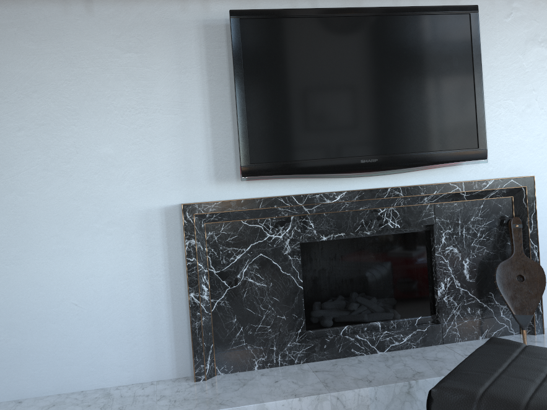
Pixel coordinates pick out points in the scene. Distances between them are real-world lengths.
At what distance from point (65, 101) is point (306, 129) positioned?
1.04m

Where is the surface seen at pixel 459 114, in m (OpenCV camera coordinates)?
(0.86, -0.41, 2.52)

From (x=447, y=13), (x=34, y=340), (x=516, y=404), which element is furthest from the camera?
(x=447, y=13)

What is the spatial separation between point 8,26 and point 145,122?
681 millimetres

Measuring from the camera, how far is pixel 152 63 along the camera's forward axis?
7.72 feet

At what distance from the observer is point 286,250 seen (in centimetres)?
248

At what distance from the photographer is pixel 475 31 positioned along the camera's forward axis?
2.51m

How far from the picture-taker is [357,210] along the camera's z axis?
8.31 feet

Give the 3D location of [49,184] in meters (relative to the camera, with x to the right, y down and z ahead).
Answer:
(-0.95, -0.09, 2.29)

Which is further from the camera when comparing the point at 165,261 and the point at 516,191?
the point at 516,191

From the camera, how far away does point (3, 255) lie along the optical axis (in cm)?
227

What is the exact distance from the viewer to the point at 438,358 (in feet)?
8.12

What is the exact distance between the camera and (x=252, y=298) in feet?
8.07

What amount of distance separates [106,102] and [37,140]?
1.07ft

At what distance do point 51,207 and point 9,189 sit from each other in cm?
18

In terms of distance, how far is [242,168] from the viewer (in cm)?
233

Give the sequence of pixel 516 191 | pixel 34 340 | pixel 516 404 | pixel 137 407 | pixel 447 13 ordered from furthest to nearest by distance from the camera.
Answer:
pixel 516 191, pixel 447 13, pixel 34 340, pixel 137 407, pixel 516 404

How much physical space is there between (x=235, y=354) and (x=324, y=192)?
82 cm

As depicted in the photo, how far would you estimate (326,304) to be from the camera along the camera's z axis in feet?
8.46

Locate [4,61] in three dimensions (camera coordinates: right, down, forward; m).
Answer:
(-1.12, -0.60, 2.23)

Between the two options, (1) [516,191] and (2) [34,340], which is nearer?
(2) [34,340]

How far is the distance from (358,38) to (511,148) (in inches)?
38.2

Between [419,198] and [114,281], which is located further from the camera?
[419,198]
